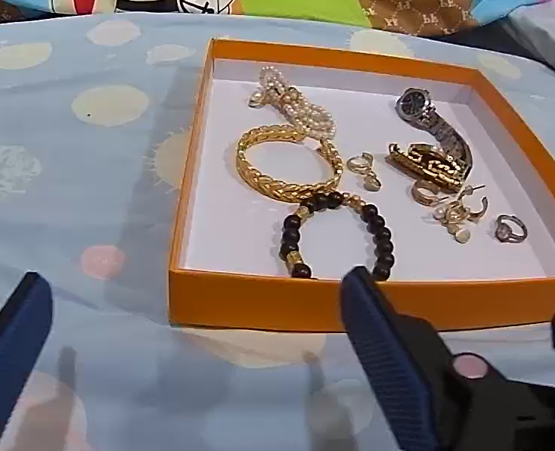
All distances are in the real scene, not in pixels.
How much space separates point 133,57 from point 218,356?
250 mm

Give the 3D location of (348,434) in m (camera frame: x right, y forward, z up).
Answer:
(0.027, 0.151, -0.073)

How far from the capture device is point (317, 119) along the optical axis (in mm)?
282

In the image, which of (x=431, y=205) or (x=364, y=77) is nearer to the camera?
(x=431, y=205)

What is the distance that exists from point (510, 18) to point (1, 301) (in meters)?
0.58

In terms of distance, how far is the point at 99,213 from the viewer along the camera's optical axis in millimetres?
207

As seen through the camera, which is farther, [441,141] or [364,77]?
[364,77]

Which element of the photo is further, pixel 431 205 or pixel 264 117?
pixel 264 117

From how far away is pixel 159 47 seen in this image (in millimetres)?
342

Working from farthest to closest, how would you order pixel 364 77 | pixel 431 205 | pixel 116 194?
1. pixel 364 77
2. pixel 431 205
3. pixel 116 194

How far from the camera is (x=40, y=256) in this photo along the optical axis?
0.602 ft

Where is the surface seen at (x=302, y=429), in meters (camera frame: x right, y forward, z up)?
(0.011, 0.150, -0.070)

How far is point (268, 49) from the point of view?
304 mm

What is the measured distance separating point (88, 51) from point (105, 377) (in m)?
0.27

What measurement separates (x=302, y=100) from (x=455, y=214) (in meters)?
0.12

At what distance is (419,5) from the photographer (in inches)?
19.14

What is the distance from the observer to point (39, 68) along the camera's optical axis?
0.30 metres

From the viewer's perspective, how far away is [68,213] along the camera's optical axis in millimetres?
204

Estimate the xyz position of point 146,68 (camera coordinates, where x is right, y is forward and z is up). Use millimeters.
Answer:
(-94, 314, 113)

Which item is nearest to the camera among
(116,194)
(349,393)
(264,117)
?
(349,393)

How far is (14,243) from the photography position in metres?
0.18

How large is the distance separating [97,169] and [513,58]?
17.54 inches
